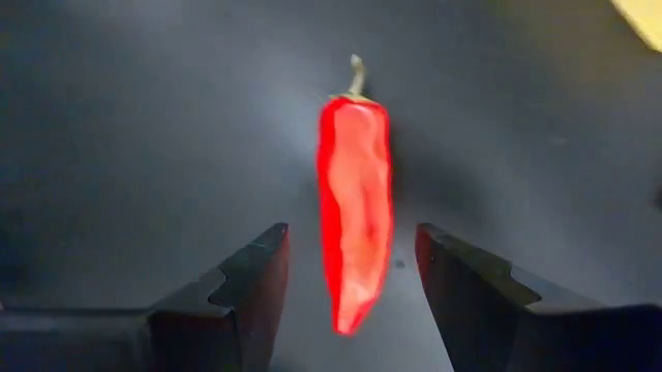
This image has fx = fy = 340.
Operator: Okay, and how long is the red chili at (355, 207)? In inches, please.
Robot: Best guess, 5.1 in.
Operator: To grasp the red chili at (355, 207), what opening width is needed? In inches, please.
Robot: It measures about 1.5 in.
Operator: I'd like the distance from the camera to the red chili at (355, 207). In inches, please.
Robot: Around 6.6 in.
